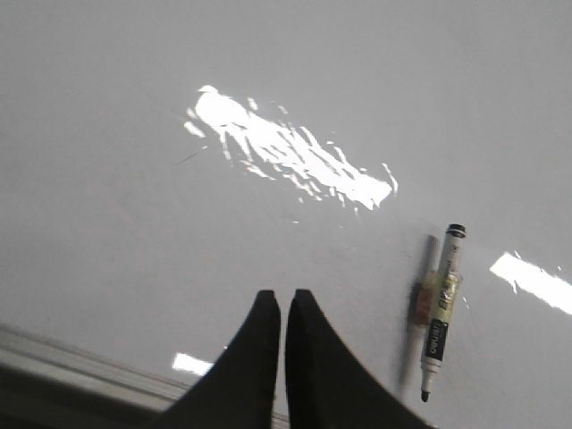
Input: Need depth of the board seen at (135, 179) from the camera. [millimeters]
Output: The board seen at (135, 179) is at a depth of 270 mm.
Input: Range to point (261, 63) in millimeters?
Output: From the look of it, point (261, 63) is 326 mm from the camera.
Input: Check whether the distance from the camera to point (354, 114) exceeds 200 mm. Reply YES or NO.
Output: YES
